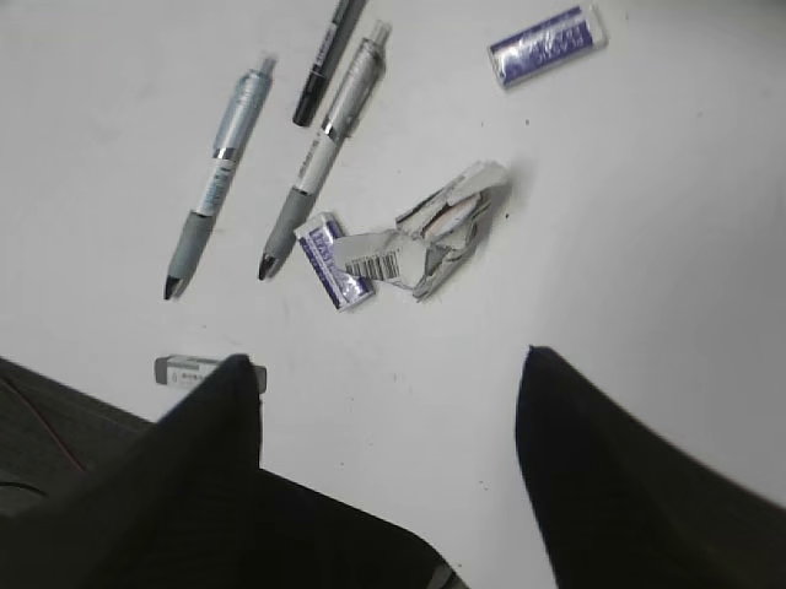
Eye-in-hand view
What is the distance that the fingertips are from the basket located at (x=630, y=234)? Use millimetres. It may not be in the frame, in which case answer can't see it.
can't see it
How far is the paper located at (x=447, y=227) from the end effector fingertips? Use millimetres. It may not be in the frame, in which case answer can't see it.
167 mm
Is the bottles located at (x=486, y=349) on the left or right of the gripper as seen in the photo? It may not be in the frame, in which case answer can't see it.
can't see it
